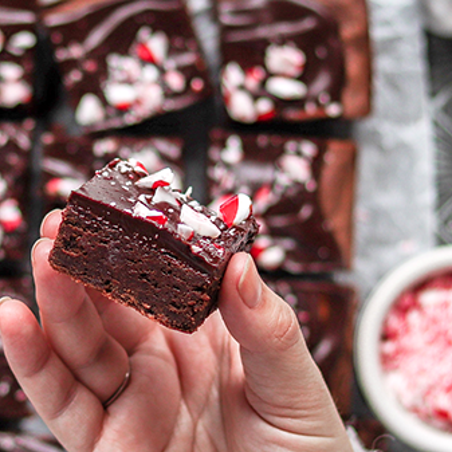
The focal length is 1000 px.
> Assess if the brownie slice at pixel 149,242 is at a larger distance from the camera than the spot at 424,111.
No
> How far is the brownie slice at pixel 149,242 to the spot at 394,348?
141 mm
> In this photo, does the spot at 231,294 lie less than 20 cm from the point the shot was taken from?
No
